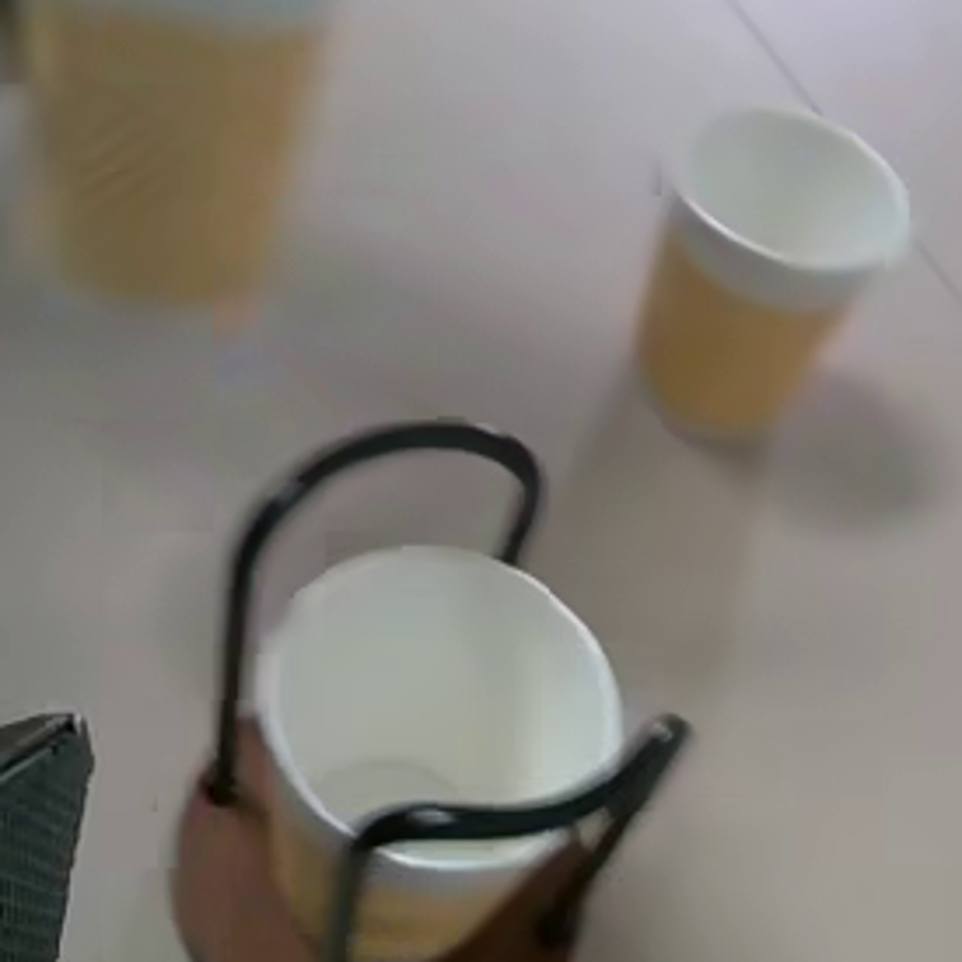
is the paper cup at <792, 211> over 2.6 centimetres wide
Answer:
Yes.
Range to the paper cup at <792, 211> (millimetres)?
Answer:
Looks like 445 millimetres.
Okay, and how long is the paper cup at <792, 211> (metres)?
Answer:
Maybe 0.099 metres.
